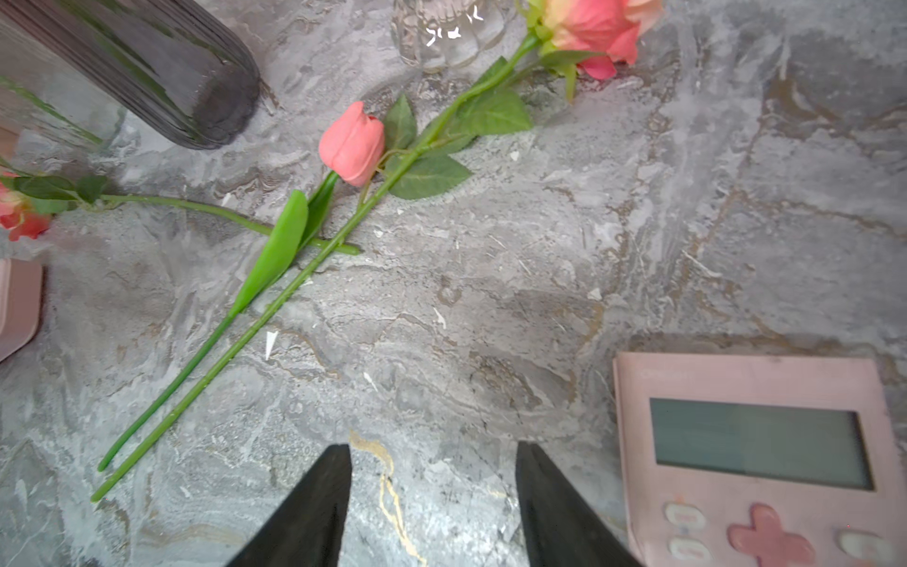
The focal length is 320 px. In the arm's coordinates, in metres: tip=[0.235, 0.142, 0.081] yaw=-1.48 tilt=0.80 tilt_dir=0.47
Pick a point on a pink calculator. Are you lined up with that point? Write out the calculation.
Pink calculator: at (763, 475)
Going straight down, the gripper lands at: (490, 424)
Gap right in the image ≈ 0.101 m
Gap up in the image ≈ -0.009 m
Image right, in the arm's axes = (cos(yaw), sin(yaw)) = (cos(-1.48), sin(-1.48)) = (0.091, -0.996)
Image up, in the arm's axes = (-sin(yaw), cos(yaw)) = (0.996, 0.091)
Move = gap right × image right + gap up × image up = 0.101 × (0.091, -0.996) + (-0.009) × (0.996, 0.091) = (0.000, -0.101) m
New position = tip + move = (0.235, 0.142) + (0.000, -0.101) = (0.235, 0.041) m
Length of the move = √(0.000² + (-0.101)²) = 0.101 m
Lined up (within 0.02 m)? 0.101 ≥ 0.02, so no
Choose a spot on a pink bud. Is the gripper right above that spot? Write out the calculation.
Pink bud: at (351, 148)
Going straight down, the gripper lands at: (490, 424)
Gap right in the image ≈ -0.073 m
Gap up in the image ≈ 0.147 m
Image right, in the arm's axes = (cos(yaw), sin(yaw)) = (cos(-1.48), sin(-1.48)) = (0.091, -0.996)
Image up, in the arm's axes = (-sin(yaw), cos(yaw)) = (0.996, 0.091)
Move = gap right × image right + gap up × image up = -0.073 × (0.091, -0.996) + 0.147 × (0.996, 0.091) = (0.140, 0.086) m
New position = tip + move = (0.235, 0.142) + (0.140, 0.086) = (0.375, 0.228) m
Length of the move = √(0.140² + 0.086²) = 0.164 m
Lined up (within 0.02 m)? 0.164 ≥ 0.02, so no
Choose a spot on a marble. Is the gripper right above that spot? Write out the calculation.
Marble: at (691, 217)
Going straight down, the gripper lands at: (490, 424)
Gap right in the image ≈ 0.101 m
Gap up in the image ≈ 0.091 m
Image right, in the arm's axes = (cos(yaw), sin(yaw)) = (cos(-1.48), sin(-1.48)) = (0.091, -0.996)
Image up, in the arm's axes = (-sin(yaw), cos(yaw)) = (0.996, 0.091)
Move = gap right × image right + gap up × image up = 0.101 × (0.091, -0.996) + 0.091 × (0.996, 0.091) = (0.100, -0.092) m
New position = tip + move = (0.235, 0.142) + (0.100, -0.092) = (0.335, 0.050) m
Length of the move = √(0.100² + (-0.092)²) = 0.136 m
Lined up (within 0.02 m)? 0.136 ≥ 0.02, so no
